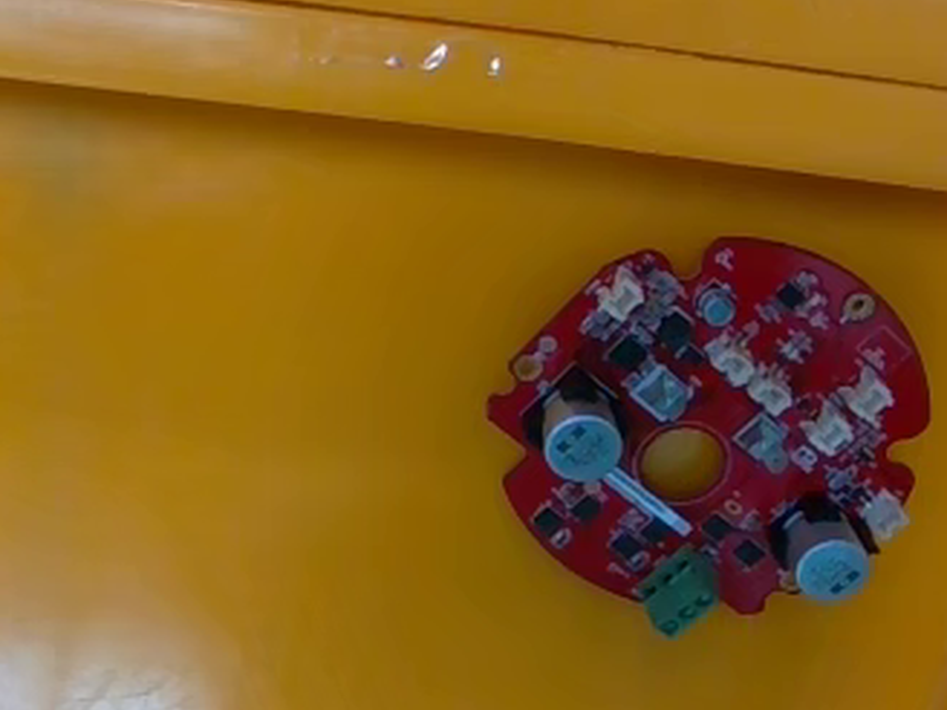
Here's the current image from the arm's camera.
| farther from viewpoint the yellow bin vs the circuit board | circuit board |
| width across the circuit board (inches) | 3.6 |
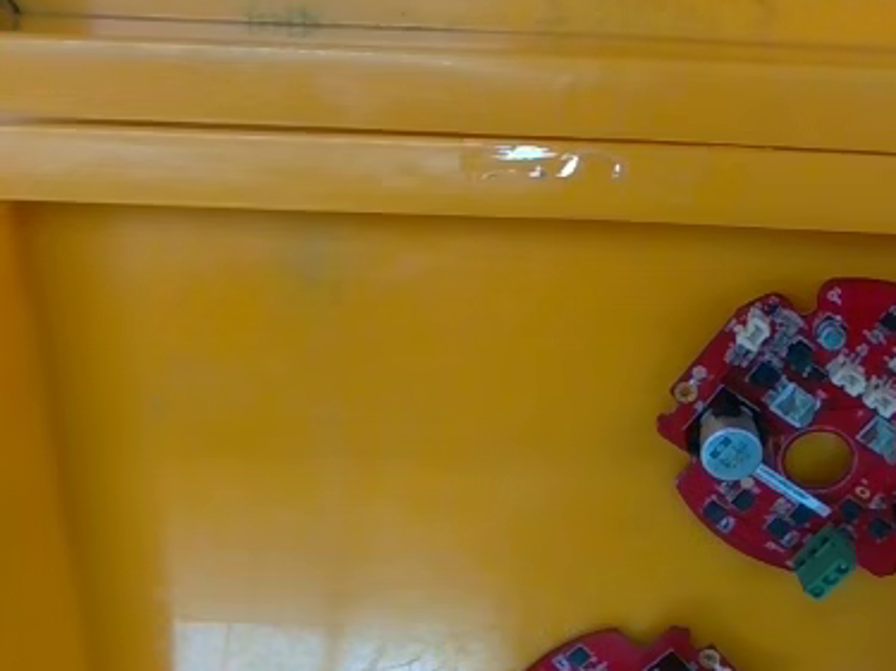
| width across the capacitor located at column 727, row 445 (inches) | 0.6 |
